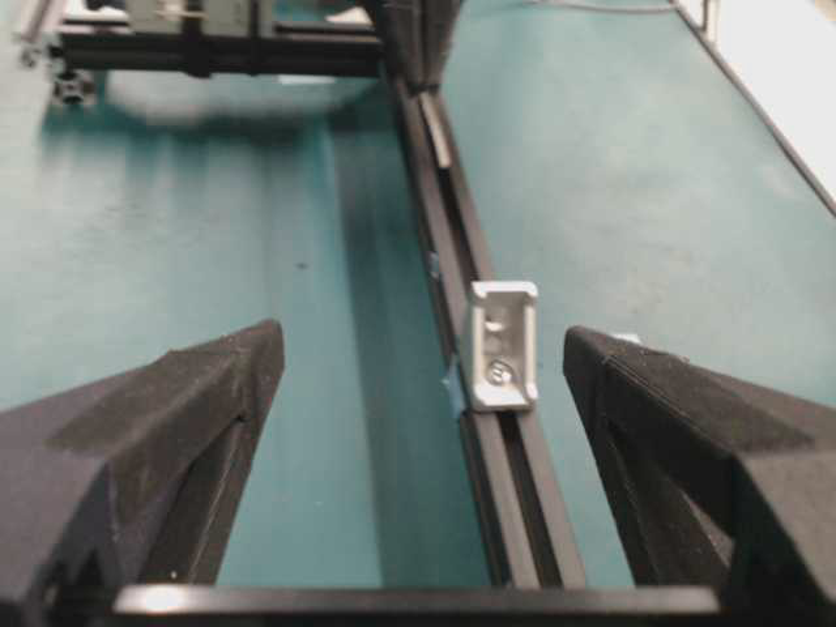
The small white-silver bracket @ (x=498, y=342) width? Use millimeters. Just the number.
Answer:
22
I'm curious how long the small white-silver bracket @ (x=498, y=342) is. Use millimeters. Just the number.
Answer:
38
